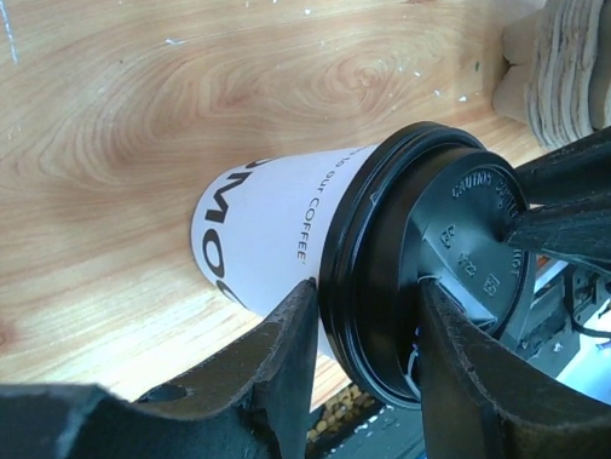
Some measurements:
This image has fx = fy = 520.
Depth check: which is nearer the camera, the spot at (x=32, y=1) or the black lid at (x=419, y=262)?
Options: the black lid at (x=419, y=262) | the spot at (x=32, y=1)
Answer: the black lid at (x=419, y=262)
which one is more distant the spot at (x=335, y=205) or the spot at (x=413, y=86)
Options: the spot at (x=413, y=86) | the spot at (x=335, y=205)
Answer: the spot at (x=413, y=86)
Give me the direct distance from the black lid at (x=419, y=262) to the spot at (x=32, y=1).
Options: 15.4 centimetres | 24.7 centimetres
Answer: 15.4 centimetres
Work out how far the spot at (x=163, y=276) is from the camera's viewpoint.
Options: 22.8 centimetres | 10.5 centimetres | 15.4 centimetres | 7.1 centimetres
Answer: 22.8 centimetres
Tell me the distance between the camera and the spot at (x=563, y=55).
Options: 19.1 centimetres | 28.3 centimetres | 42.0 centimetres
Answer: 28.3 centimetres
The spot at (x=353, y=78) from the spot at (x=163, y=276), distance?
Options: 25.5 centimetres | 13.6 centimetres
Answer: 13.6 centimetres
Of the spot at (x=453, y=185) and the spot at (x=353, y=78), which sits deeper in the scene?
Options: the spot at (x=353, y=78) | the spot at (x=453, y=185)
Answer: the spot at (x=353, y=78)
